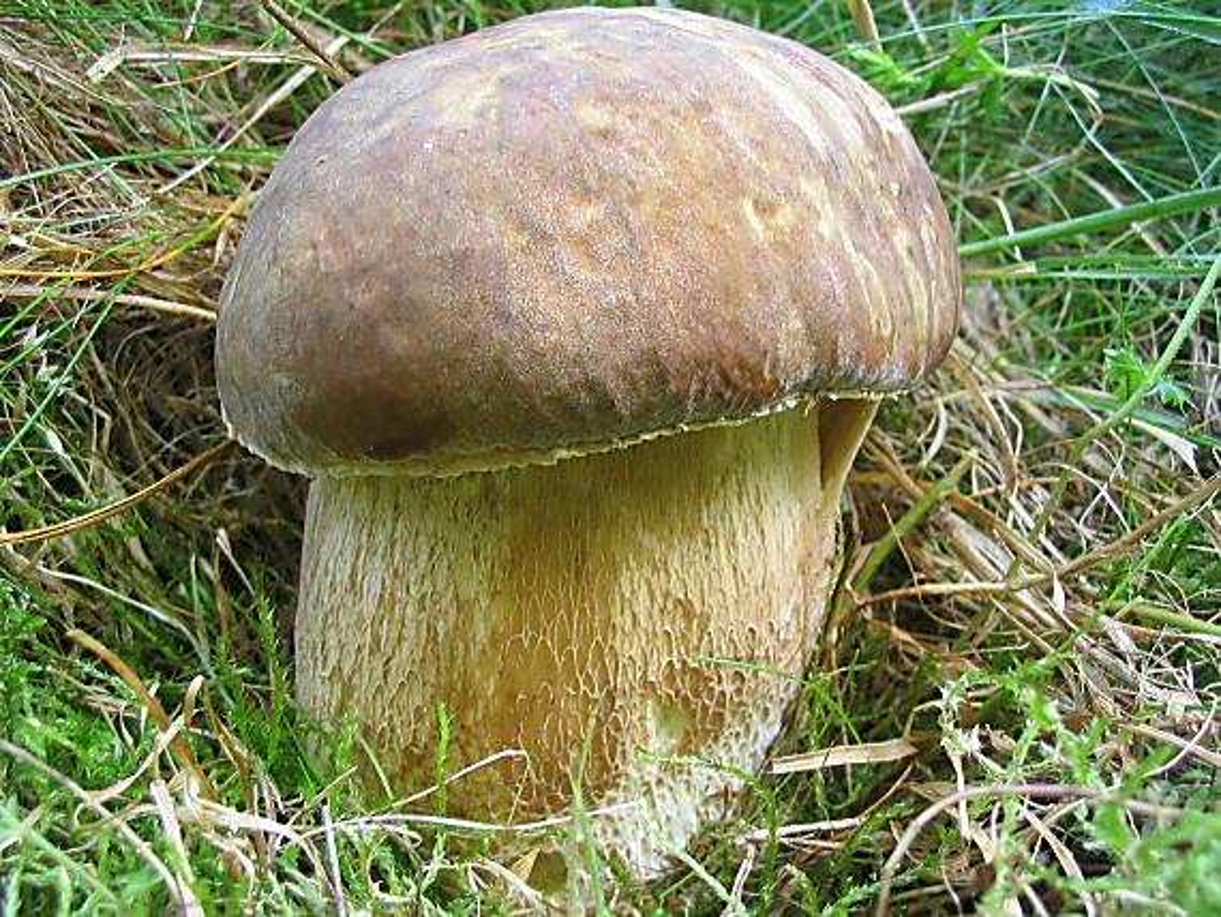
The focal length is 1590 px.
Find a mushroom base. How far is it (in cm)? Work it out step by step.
Location: (583, 620)
Edge pixels: (300, 684), (832, 564)
Size in the image = √((832 − 300)² + (684 − 564)²) = 545 px
True size ≈ 8.8 cm
Depth = focal length × true size ÷ size in the image = 1590 × 8.8 ÷ 545 = 25.7 cm
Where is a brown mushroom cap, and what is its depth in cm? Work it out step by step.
Location: (577, 247)
Edge pixels: (223, 311), (930, 189)
Size in the image = √((930 − 223)² + (311 − 189)²) = 717 px
True size ≈ 10.2 cm
Depth = focal length × true size ÷ size in the image = 1590 × 10.2 ÷ 717 = 22.6 cm
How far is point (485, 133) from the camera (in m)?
0.23
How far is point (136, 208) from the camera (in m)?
0.31
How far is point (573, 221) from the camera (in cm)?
22.2
